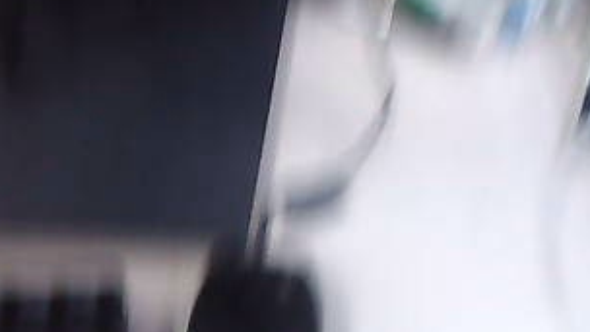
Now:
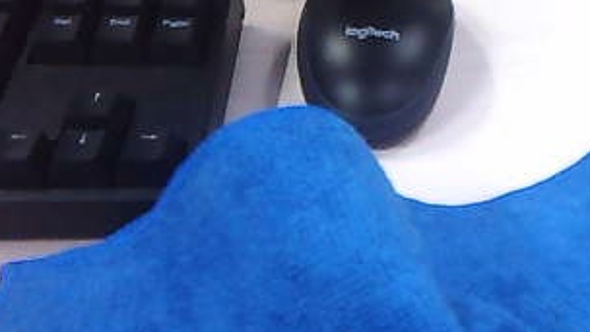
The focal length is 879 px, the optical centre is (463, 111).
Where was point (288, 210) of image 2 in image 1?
out of view
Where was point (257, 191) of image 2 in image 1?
out of view
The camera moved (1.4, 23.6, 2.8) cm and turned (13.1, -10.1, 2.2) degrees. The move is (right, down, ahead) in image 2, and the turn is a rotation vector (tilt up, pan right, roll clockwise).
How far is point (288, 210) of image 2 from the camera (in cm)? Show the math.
In image 1: out of view, so can't triangulate
Estimated depth ≈ 19.9 cm
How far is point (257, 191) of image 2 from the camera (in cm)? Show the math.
In image 1: out of view, so can't triangulate
Estimated depth ≈ 20.2 cm
